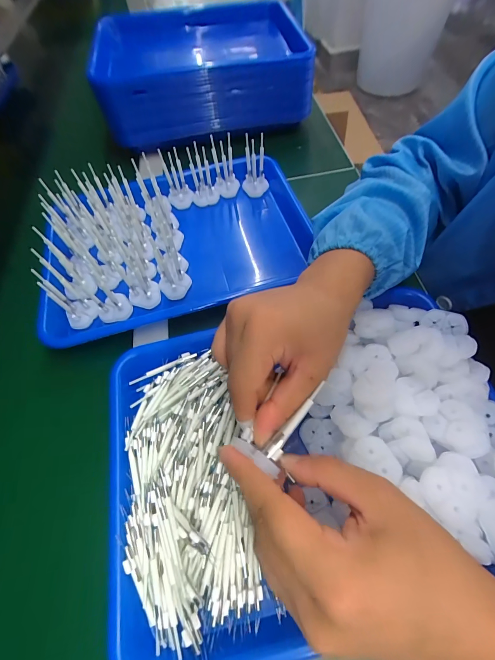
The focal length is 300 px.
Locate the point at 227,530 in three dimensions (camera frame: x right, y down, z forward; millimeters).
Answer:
(-15, 145, 219)

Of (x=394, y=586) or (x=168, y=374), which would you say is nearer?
(x=394, y=586)

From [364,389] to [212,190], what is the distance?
0.342 metres

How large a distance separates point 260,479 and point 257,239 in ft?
0.997

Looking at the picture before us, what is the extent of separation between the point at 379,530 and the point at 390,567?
0.053ft

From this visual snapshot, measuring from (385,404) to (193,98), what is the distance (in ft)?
1.612

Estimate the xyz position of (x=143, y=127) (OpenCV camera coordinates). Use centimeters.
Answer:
(-16.1, -31.5, 47.0)

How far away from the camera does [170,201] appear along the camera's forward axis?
17.43 inches

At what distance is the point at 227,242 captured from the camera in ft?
1.322

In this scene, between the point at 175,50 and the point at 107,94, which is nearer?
the point at 107,94

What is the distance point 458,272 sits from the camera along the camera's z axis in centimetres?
32.9

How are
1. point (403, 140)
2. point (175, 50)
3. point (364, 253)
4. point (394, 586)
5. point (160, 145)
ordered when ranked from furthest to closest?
point (175, 50)
point (160, 145)
point (403, 140)
point (364, 253)
point (394, 586)

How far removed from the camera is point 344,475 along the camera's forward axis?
0.182 m

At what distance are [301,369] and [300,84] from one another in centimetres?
48.6

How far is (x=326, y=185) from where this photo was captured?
1.767 feet

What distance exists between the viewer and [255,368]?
19.4cm

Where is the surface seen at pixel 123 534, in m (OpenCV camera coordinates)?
(-0.092, 0.152, 0.225)

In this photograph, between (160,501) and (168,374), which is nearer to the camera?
(160,501)

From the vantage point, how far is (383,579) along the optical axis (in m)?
0.139

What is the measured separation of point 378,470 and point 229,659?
0.154 m

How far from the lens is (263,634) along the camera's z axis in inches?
7.95

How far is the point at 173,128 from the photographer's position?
0.479m

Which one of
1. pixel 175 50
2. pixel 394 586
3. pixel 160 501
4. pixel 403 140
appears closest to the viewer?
pixel 394 586
